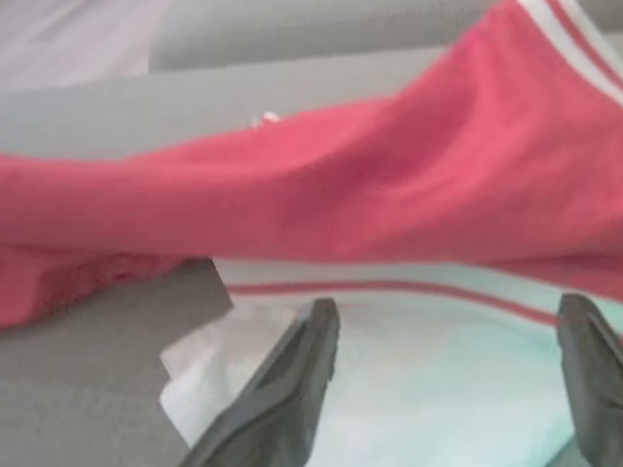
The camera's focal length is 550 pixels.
[INFO] the point at (192, 120) / the pale floor at (40, 16) distance (millimeters): 2016
[INFO] the pale floor at (40, 16) observed depth (millimeters): 2084
[INFO] depth reading for the point at (143, 239) (millimeters): 193
